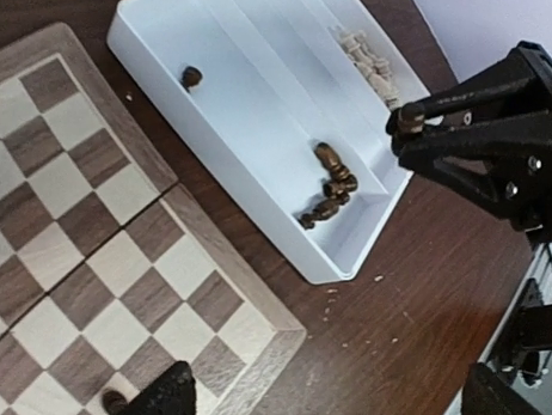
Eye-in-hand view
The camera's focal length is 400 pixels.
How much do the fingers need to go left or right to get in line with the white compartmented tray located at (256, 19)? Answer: 7.3cm to the left
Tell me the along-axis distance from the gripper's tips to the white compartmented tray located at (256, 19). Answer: 33.9cm
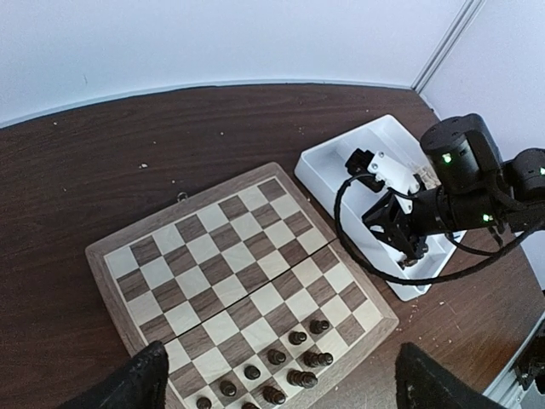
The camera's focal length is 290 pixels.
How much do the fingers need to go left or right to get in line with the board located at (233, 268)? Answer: 5.6cm to the left
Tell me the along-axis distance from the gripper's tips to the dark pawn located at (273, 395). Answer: 9.0cm
